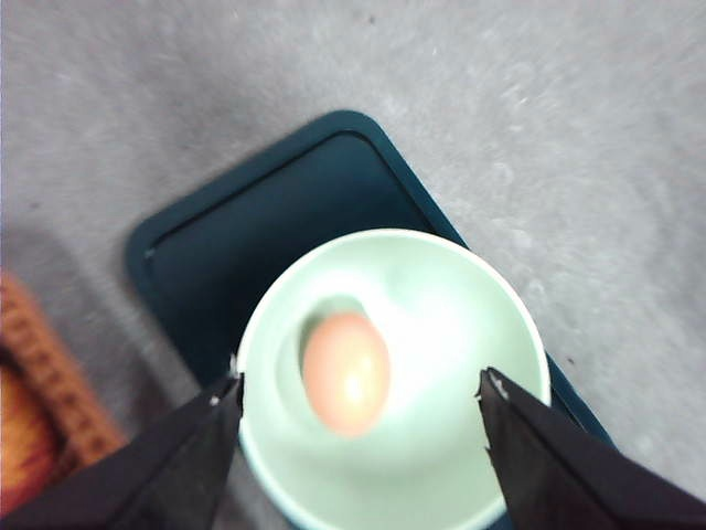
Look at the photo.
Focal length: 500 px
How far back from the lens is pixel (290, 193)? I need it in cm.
29.3
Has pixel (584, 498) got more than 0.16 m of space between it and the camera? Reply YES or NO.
NO
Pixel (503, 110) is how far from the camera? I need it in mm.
321
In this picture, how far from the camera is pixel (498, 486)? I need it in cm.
22.2
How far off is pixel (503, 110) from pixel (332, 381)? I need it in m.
0.201
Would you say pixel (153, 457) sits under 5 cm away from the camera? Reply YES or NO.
NO
